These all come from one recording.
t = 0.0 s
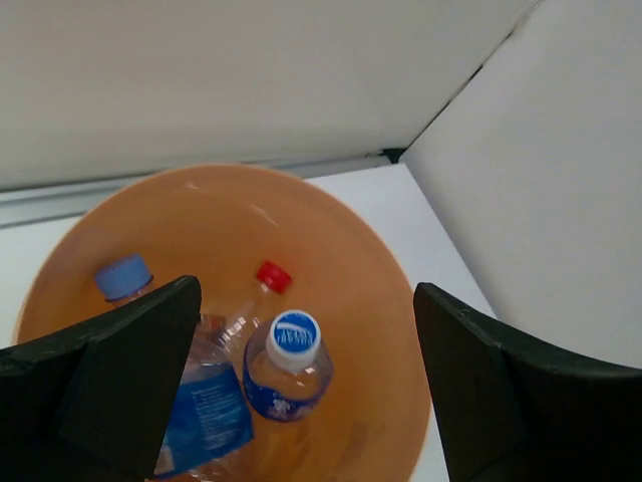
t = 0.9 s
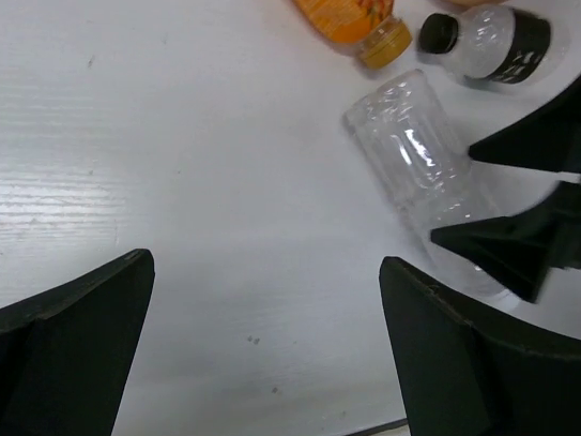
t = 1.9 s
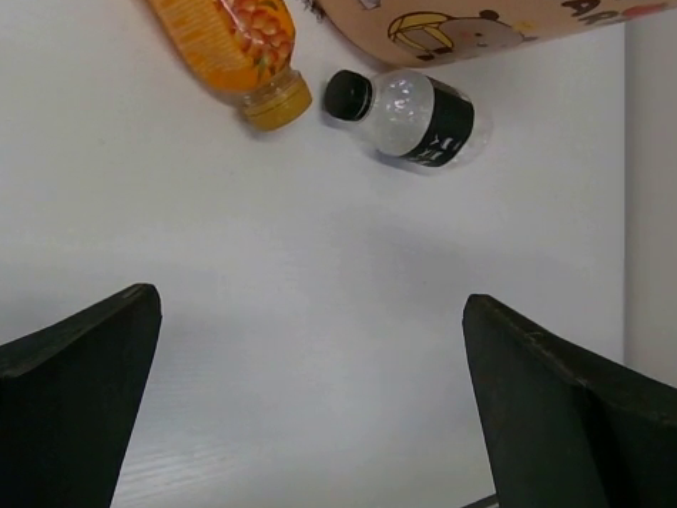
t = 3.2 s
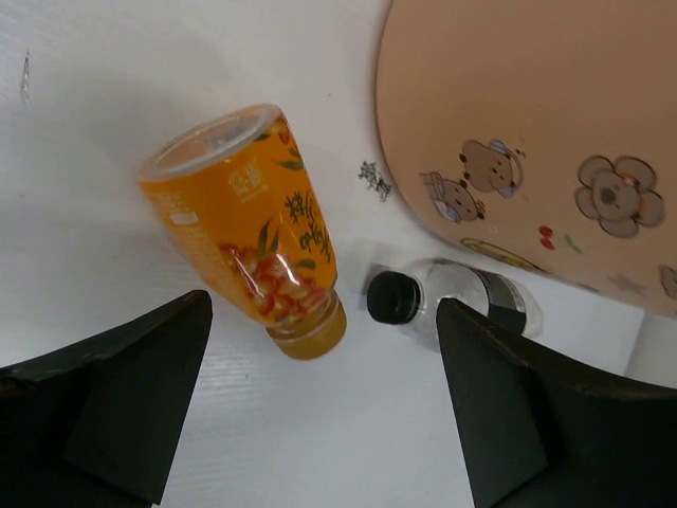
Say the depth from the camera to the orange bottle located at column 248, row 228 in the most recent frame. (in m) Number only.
0.151
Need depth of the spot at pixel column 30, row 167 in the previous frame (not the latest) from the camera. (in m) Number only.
0.259
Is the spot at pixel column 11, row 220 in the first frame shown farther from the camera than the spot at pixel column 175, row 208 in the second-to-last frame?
Yes.
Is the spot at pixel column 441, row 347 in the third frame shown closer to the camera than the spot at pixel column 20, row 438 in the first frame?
No.
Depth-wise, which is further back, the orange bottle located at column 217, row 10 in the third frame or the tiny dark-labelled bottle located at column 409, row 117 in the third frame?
tiny dark-labelled bottle
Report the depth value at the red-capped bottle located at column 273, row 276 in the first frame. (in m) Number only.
0.355
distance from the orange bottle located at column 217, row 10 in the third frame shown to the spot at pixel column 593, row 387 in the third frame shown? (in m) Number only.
0.254
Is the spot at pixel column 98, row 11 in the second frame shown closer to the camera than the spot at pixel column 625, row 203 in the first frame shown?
Yes.
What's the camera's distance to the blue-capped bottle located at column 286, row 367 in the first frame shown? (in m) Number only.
0.283
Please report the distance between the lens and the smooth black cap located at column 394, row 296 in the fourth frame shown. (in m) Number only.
0.242
